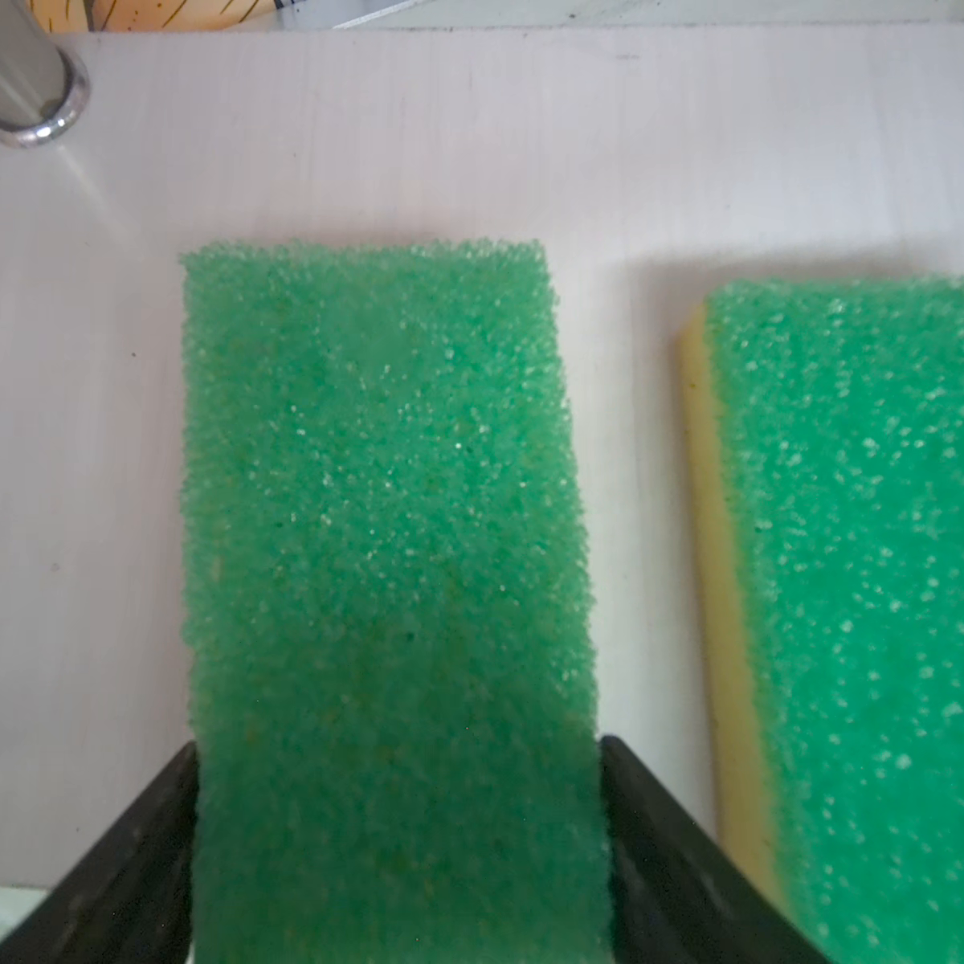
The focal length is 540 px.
Which arrow key, left or right, moves a cursor on this image from the green-topped sponge at (957, 731) toward the green sponge at (389, 590)?
Options: right | left
left
Which edge of the image, left or right, should be trimmed inward to remove the green sponge at (389, 590) while keeping the green-topped sponge at (957, 731)?
Options: right | left
left
